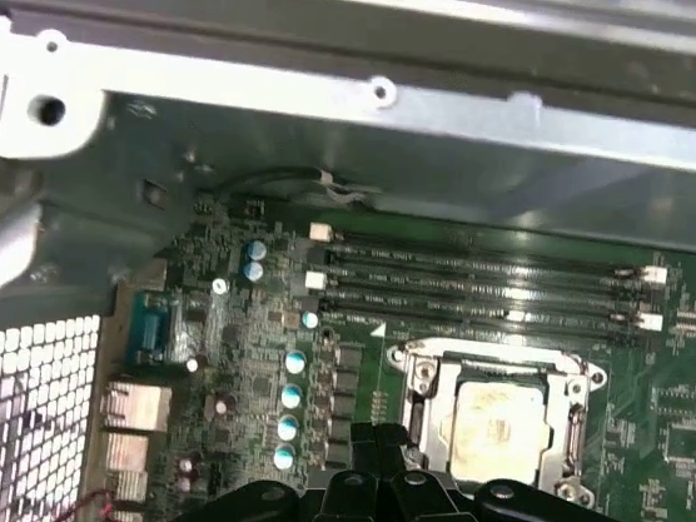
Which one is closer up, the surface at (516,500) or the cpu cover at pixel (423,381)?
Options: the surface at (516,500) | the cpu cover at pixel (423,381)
the surface at (516,500)
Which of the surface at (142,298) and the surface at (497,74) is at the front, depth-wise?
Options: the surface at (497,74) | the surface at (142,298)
the surface at (497,74)
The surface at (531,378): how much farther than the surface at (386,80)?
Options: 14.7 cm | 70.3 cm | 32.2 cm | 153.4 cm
14.7 cm
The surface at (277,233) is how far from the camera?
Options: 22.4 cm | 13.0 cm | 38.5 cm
22.4 cm
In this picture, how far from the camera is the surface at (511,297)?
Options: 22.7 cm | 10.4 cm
22.7 cm
